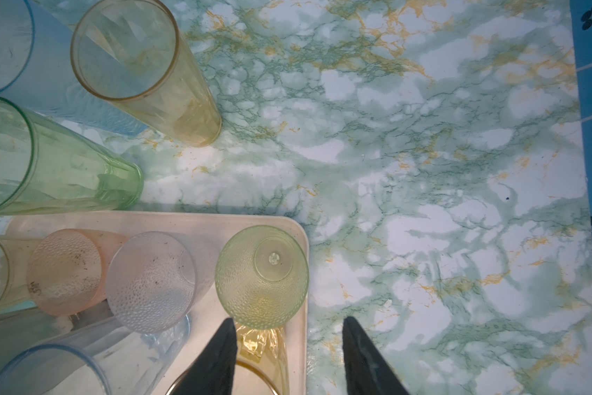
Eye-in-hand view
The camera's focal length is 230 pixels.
**Question:** Measure how far the tall amber tumbler at (119, 39) is from the gripper's fingertips. Report lengths in inches.
**Answer:** 10 inches

**Question:** How far sideways must you move the gripper to be aligned with the tray at (128, 223)? Report lengths in inches.
**Answer:** 8 inches to the left

**Question:** How much more forward travel do the fingers need to be level with the tray at (128, 223)? Report lengths in inches.
**Answer:** 8 inches

**Question:** Tell me whether the short green tumbler at (261, 279) is left or right of the end effector.
**Answer:** Left

**Question:** would 4 inches of forward travel leave the gripper short of the short green tumbler at (261, 279)
**Answer:** No

